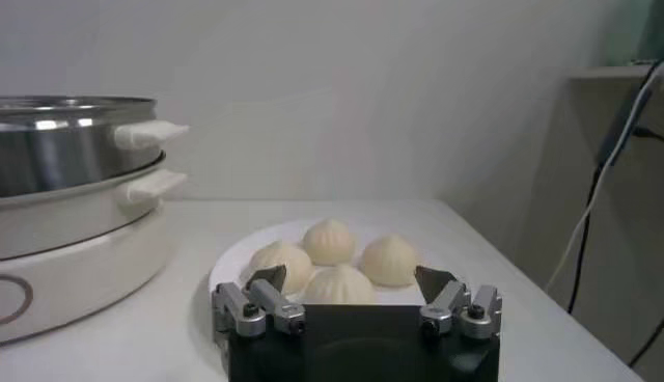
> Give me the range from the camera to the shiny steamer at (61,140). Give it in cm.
The shiny steamer at (61,140) sits about 30.1 cm away.
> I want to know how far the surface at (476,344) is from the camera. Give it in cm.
Around 14.1 cm.
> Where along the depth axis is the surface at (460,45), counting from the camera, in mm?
I'd estimate 683 mm.
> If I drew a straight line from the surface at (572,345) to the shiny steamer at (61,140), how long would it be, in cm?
Around 52.6 cm.
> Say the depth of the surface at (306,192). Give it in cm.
Looks like 74.5 cm.
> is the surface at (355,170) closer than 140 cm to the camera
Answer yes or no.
Yes.
